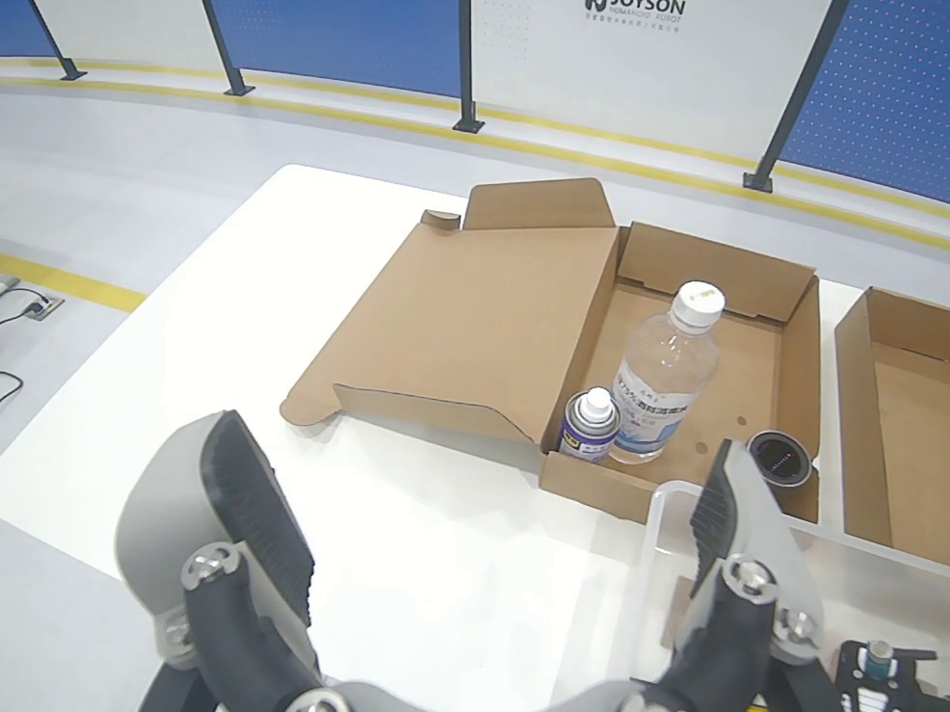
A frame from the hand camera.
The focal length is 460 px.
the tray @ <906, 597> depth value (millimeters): 325
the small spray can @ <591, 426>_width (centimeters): 4
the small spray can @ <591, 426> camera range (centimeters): 34
